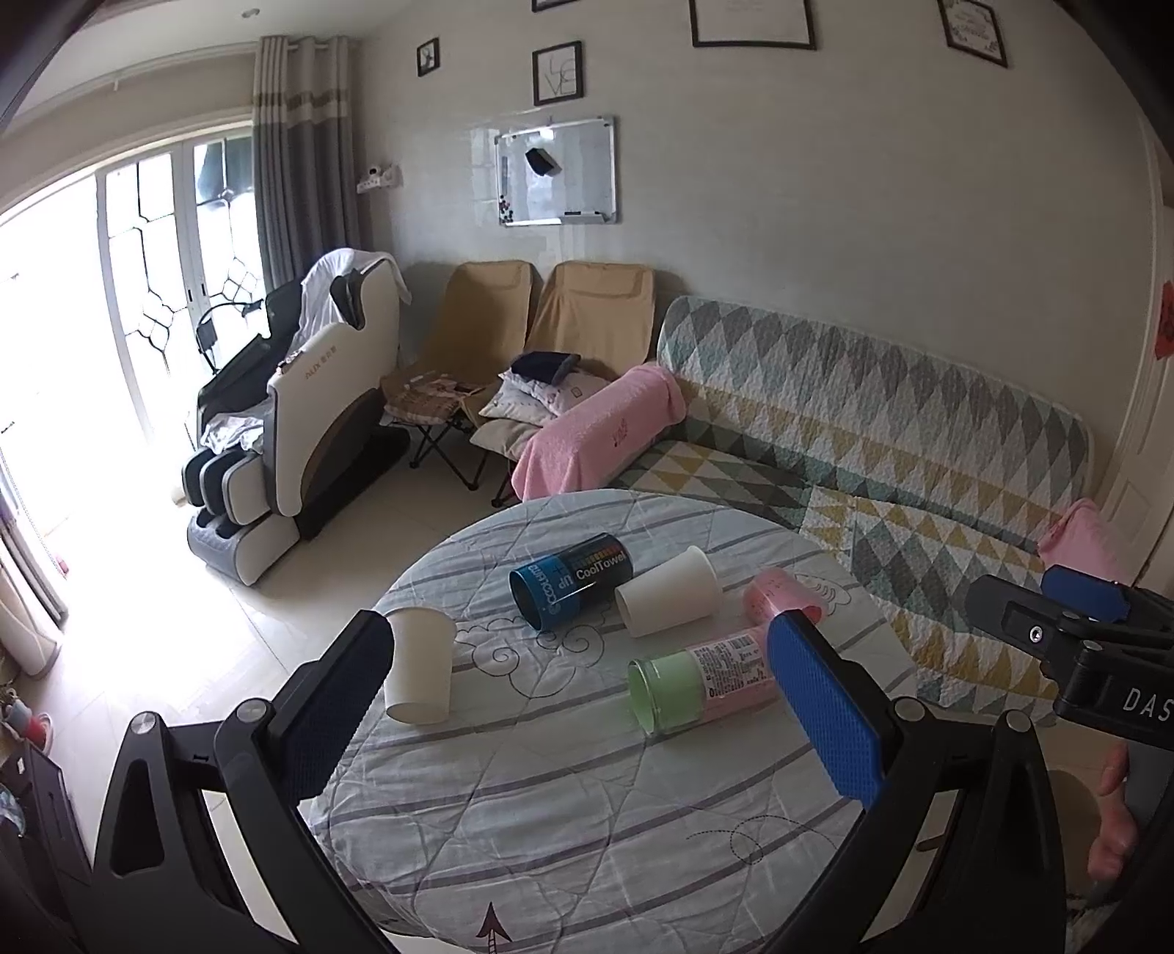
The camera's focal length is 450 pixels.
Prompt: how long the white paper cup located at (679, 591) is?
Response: Somewhere around 0.094 m.

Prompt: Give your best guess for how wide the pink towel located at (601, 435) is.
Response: I'd estimate 0.206 m.

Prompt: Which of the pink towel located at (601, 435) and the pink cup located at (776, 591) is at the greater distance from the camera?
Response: That would be the pink towel.

